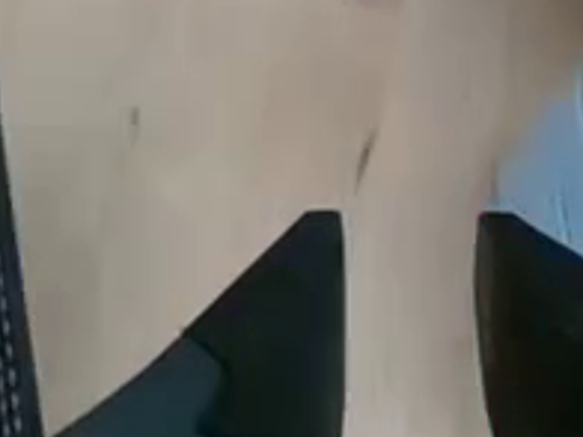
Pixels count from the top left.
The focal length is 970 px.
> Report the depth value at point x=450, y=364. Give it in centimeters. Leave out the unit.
35.6
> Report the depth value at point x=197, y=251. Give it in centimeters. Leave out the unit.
34.4
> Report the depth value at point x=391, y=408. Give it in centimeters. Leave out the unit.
34.6
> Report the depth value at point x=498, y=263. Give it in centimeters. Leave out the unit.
9.7
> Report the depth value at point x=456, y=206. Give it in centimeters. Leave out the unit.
37.3
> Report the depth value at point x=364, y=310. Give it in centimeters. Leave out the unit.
35.3
